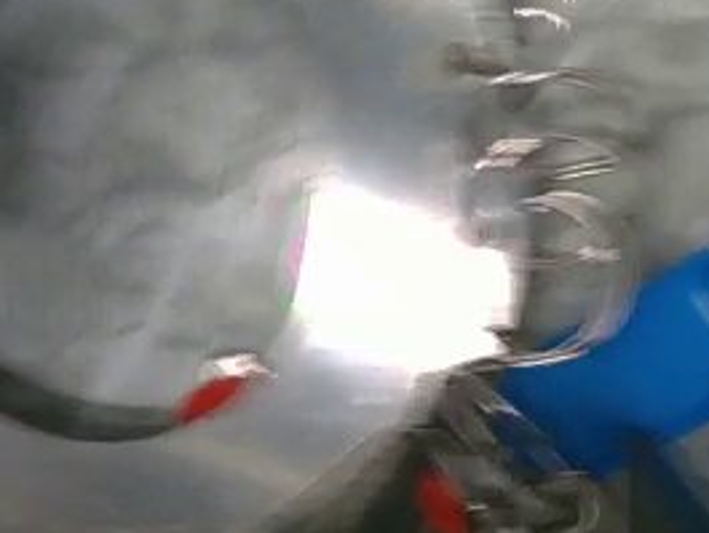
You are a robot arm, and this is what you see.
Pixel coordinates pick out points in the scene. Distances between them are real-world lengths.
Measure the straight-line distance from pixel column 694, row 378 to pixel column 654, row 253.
The distance of pixel column 694, row 378 from pixel column 654, row 253 is about 1.9 cm.

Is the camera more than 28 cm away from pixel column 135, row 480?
No.

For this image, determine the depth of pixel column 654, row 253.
The estimated depth of pixel column 654, row 253 from the camera is 13.9 cm.

